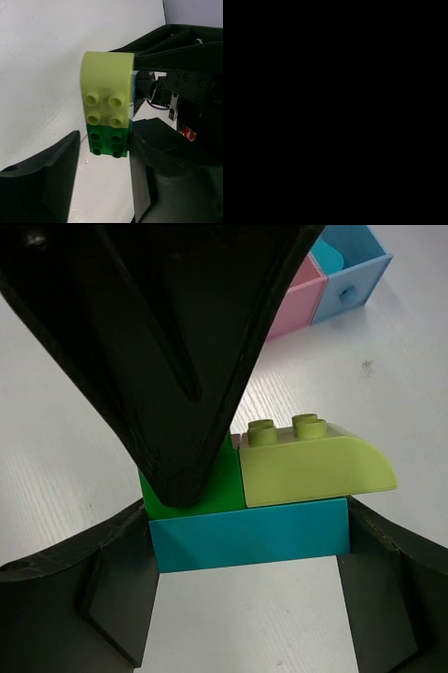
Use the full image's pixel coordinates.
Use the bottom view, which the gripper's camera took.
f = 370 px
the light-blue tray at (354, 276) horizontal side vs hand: right
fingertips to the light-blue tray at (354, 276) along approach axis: 27.7 cm
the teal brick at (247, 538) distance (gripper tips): 3.3 cm
